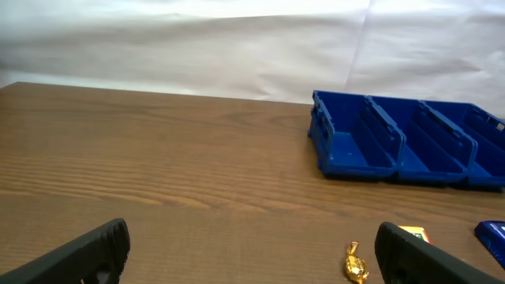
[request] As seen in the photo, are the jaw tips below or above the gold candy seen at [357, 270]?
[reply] above
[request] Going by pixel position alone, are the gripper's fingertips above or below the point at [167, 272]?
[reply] above
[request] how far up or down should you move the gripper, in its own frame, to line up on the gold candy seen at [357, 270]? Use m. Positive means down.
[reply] 0.149
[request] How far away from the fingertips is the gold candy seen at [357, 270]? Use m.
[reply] 0.208
